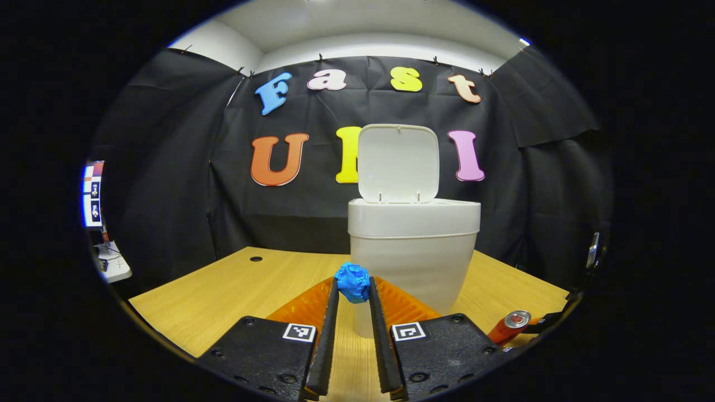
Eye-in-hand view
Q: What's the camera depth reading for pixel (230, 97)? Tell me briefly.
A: Pixel (230, 97) has a depth from the camera of 69.6 centimetres.
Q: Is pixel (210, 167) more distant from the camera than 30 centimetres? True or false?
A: True
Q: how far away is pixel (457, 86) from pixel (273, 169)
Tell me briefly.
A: The straight-line distance between pixel (273, 169) and pixel (457, 86) is 113.2 centimetres.
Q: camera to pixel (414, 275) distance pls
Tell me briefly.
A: The image puts pixel (414, 275) at a depth of 20.1 centimetres.
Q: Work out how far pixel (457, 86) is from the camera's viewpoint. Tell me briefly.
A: From the lens, pixel (457, 86) is about 68.2 centimetres away.
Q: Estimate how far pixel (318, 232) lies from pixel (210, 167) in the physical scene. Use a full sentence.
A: The segment joining pixel (210, 167) and pixel (318, 232) has a length of 67.6 centimetres.
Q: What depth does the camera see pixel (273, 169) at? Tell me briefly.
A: The z-distance from the camera to pixel (273, 169) is 75.3 centimetres.
